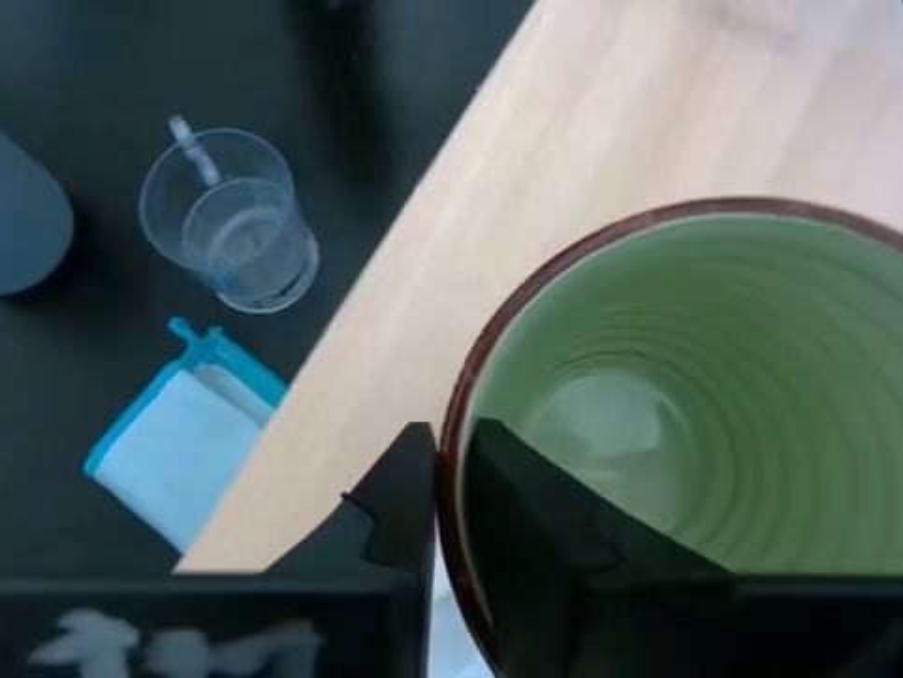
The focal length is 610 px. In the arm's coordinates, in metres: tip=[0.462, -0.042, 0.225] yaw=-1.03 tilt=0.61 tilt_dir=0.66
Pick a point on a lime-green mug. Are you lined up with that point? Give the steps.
Lime-green mug: at (730, 415)
Going straight down, the gripper lands at: (448, 475)
Offset right in the image ≈ 0.066 m
Offset up in the image ≈ 0.008 m
Image right, in the arm's axes = (cos(yaw), sin(yaw)) = (cos(-1.03), sin(-1.03)) = (0.515, -0.857)
Image up, in the arm's axes = (-sin(yaw), cos(yaw)) = (0.857, 0.515)
Move = offset right × image right + offset up × image up = 0.066 × (0.515, -0.857) + 0.008 × (0.857, 0.515) = (0.041, -0.052) m
Target = tip + move = (0.462, -0.042) + (0.041, -0.052) = (0.503, -0.094) m
Distance to move = √(0.041² + (-0.052)²) = 0.066 m
Lined up (within 0.02 m)? 0.066 ≥ 0.02, so no
